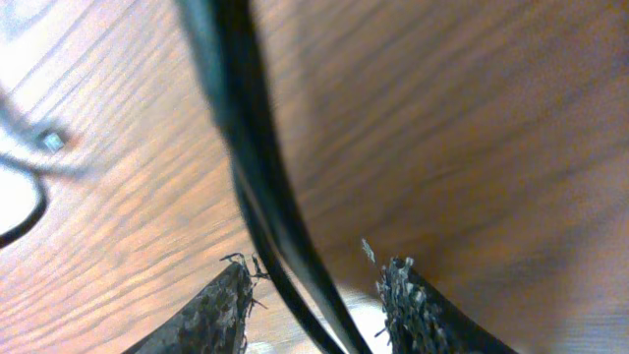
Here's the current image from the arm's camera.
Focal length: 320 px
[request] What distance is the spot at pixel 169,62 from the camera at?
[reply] ~133 mm
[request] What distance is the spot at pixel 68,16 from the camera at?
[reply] ~161 mm
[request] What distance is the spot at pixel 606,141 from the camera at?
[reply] ~74 mm
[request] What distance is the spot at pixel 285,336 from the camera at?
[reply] ~116 mm
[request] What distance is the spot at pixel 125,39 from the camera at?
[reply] ~144 mm
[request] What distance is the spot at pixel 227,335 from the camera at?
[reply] ~79 mm
